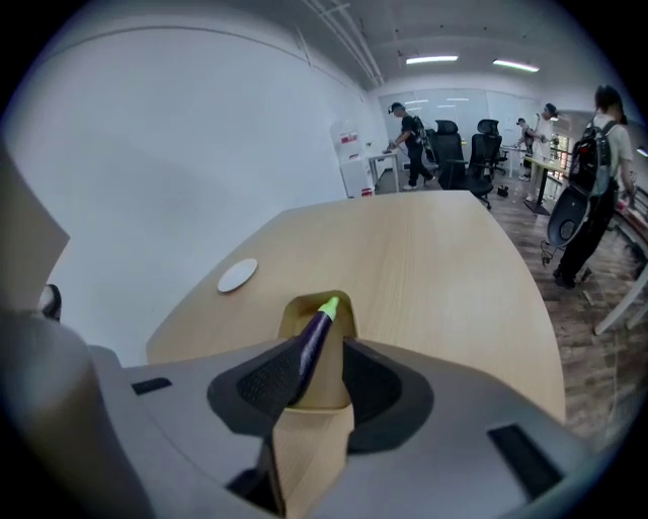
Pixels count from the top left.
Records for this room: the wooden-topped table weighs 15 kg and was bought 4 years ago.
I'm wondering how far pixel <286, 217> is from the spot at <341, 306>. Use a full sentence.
The direct distance between the spot at <341, 306> and pixel <286, 217> works out to 671 millimeters.

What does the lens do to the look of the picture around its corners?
Fisheye distortion with black corners.

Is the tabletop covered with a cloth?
No, it's bare.

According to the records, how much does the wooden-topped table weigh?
15 kg

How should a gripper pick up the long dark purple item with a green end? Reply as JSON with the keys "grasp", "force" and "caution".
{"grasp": "close the jaws across the narrow width of the purple body", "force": "gentle but firm", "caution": "avoid knocking the tray it rests in"}

